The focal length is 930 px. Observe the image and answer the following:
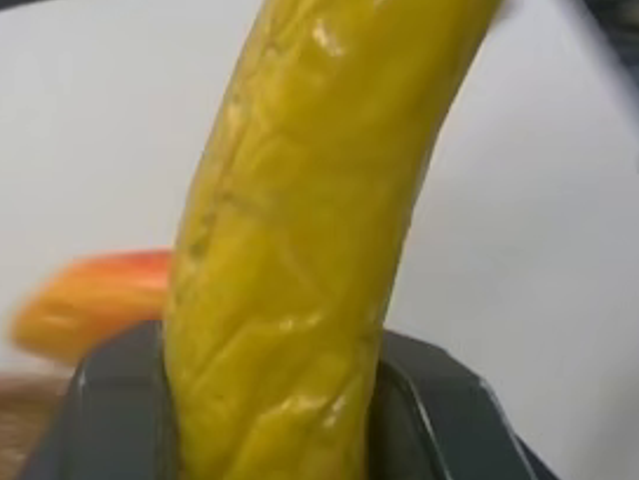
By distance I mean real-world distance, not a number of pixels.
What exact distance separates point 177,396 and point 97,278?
0.336 meters

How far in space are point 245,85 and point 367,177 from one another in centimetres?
1.3

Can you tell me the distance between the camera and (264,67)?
0.073 metres

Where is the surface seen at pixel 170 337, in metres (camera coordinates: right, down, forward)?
(-0.012, 0.008, 0.074)

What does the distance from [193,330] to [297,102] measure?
1.9cm

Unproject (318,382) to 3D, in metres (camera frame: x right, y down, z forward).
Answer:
(0.000, 0.010, 0.069)

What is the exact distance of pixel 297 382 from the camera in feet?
0.226

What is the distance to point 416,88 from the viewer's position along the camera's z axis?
0.072 metres

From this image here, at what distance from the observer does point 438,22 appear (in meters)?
0.072

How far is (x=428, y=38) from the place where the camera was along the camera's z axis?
7.1 cm

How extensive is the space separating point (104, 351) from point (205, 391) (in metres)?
0.010

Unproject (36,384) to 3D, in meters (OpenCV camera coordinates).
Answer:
(-0.084, 0.043, 0.267)

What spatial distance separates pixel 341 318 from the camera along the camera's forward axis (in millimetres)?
70

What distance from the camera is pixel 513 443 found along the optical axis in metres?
0.068

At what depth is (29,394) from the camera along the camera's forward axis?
267 millimetres

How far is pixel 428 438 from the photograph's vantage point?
0.221 ft

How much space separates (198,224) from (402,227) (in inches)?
0.63
